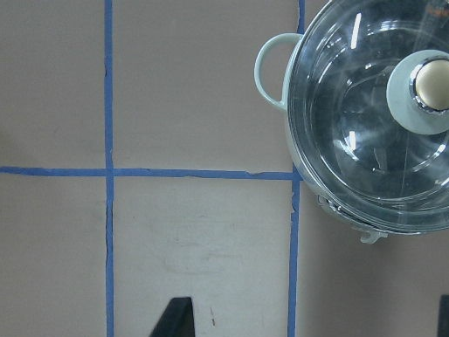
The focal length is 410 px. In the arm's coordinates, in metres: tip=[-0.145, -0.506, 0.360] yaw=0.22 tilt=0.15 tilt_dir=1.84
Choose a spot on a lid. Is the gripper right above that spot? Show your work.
Lid: pixel (421, 98)
Where the gripper would land: (303, 222)
Error right in the image: about 0.088 m
Error up in the image: about 0.113 m
Image right, in the arm's axes = (cos(yaw), sin(yaw)) = (cos(0.22), sin(0.22)) = (0.976, 0.218)
Image up, in the arm's axes = (-sin(yaw), cos(yaw)) = (-0.218, 0.976)
Move = error right * image right + error up * image up = 0.088 * (0.976, 0.218) + 0.113 * (-0.218, 0.976) = (0.061, 0.129) m
New position = tip + move = (-0.145, -0.506) + (0.061, 0.129) = (-0.084, -0.377) m
Length of the move = sqrt(0.061^2 + 0.129^2) = 0.143 m
Lined up (within 0.02 m)? 0.143 >= 0.02, so no
